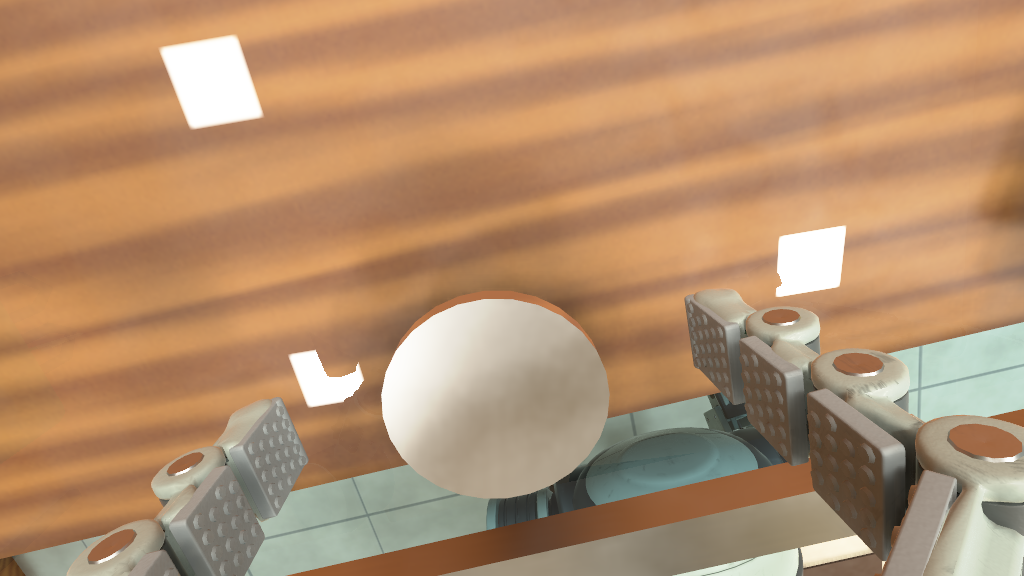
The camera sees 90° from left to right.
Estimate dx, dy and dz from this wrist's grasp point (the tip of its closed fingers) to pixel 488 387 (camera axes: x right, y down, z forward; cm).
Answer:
(-0.2, 0.6, 2.1)

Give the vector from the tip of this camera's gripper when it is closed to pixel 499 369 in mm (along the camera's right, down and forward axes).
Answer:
(2, 0, 19)

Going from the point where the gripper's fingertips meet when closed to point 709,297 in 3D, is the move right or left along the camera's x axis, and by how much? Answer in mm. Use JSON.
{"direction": "right", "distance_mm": 58}

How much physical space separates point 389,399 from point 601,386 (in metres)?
0.070

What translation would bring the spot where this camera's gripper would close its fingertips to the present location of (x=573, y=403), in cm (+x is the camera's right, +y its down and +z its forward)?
(2.7, 1.2, 2.4)

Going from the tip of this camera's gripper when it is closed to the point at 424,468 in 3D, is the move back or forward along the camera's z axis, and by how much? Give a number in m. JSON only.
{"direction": "forward", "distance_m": 0.030}

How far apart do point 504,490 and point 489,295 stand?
7.3 centimetres

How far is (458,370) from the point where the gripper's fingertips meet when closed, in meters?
0.022

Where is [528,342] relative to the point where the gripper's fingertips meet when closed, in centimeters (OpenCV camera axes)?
(1.1, -0.9, 1.6)

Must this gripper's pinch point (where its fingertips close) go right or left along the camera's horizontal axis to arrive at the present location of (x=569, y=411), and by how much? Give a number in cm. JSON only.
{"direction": "right", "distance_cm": 2.6}

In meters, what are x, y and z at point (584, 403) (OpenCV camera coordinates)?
(0.024, 0.039, 0.172)

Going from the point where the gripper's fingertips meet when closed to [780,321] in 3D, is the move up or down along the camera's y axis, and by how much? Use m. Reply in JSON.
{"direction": "up", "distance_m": 0.019}

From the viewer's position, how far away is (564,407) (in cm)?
17.2

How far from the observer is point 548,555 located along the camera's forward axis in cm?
18.2

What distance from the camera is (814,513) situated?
181mm

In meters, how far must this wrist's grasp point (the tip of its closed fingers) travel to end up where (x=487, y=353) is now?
0.018

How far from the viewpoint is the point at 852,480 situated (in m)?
0.084

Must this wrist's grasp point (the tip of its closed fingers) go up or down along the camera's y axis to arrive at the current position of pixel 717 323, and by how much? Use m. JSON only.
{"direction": "up", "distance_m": 0.018}

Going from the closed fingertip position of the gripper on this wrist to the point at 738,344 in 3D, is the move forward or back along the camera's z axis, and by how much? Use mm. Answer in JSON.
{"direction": "back", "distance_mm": 26}
